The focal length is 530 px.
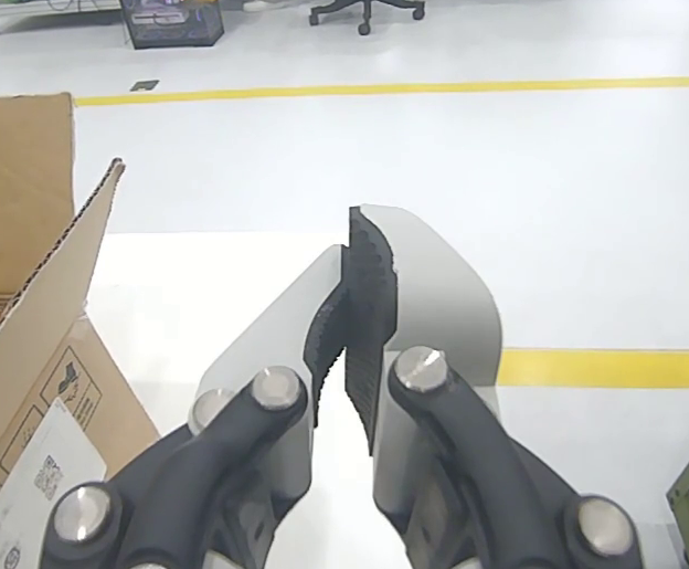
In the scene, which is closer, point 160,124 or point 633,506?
point 633,506

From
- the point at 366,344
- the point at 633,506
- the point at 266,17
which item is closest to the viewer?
the point at 366,344

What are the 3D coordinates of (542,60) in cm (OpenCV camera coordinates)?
(88.5, -100.9, 230.2)

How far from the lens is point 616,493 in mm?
945

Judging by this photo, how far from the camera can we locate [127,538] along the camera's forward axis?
6.9 cm

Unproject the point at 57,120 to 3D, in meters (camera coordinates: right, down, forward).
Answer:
(-0.168, -0.094, 0.302)

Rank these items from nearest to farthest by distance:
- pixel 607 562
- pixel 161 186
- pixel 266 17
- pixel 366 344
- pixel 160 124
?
pixel 607 562, pixel 366 344, pixel 161 186, pixel 160 124, pixel 266 17

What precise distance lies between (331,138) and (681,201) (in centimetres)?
119.2

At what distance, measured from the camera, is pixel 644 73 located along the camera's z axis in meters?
2.124

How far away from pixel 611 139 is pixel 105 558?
2047 millimetres

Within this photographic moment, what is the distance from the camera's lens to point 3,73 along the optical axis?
2.741m

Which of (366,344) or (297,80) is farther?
(297,80)

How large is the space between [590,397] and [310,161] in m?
1.194

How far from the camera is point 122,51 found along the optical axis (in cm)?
283.5

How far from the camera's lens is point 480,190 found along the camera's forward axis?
1.645 meters

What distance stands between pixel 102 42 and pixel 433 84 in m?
2.002

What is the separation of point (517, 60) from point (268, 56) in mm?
1221

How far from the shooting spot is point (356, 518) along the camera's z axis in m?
0.369

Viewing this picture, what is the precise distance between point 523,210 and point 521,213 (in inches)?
0.62

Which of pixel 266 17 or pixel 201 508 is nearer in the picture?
pixel 201 508

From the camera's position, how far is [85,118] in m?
2.252

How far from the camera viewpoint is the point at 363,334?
11.7 cm

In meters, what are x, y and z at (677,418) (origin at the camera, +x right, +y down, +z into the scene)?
(0.658, 0.270, 1.034)
